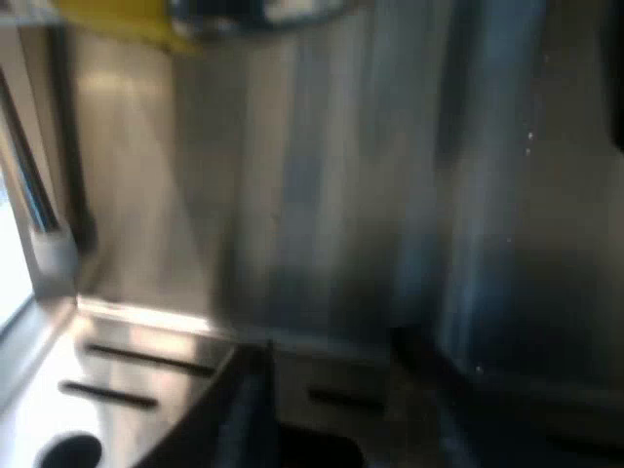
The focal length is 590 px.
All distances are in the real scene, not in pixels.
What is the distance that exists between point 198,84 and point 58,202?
0.219 feet

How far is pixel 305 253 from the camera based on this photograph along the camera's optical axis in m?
0.188

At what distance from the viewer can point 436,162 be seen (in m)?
0.160

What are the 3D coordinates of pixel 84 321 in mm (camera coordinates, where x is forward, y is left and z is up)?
(216, 85, -28)

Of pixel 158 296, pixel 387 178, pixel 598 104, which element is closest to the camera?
pixel 598 104

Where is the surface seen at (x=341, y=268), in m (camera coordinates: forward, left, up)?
(0.188, -0.007, -0.008)

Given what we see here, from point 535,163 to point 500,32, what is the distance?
3.4 cm

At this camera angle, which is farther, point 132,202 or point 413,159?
point 132,202

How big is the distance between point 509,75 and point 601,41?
2.1 cm

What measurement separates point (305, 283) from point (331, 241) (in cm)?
2.0

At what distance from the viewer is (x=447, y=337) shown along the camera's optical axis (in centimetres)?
19.3

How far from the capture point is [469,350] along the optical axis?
19.4cm

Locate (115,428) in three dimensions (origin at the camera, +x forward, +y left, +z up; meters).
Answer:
(0.182, 0.062, -0.056)

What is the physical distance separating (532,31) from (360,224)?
0.225ft

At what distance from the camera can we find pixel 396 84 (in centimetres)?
15.1

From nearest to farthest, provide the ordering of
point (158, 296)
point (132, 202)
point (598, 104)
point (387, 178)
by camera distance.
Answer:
point (598, 104)
point (387, 178)
point (132, 202)
point (158, 296)

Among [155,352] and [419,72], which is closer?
[419,72]

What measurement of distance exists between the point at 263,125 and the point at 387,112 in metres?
0.035

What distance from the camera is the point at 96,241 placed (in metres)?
0.206

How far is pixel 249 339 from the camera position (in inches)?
8.17

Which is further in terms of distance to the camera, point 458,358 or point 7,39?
point 458,358

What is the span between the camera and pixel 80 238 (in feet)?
0.675

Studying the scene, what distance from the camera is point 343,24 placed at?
14.6cm
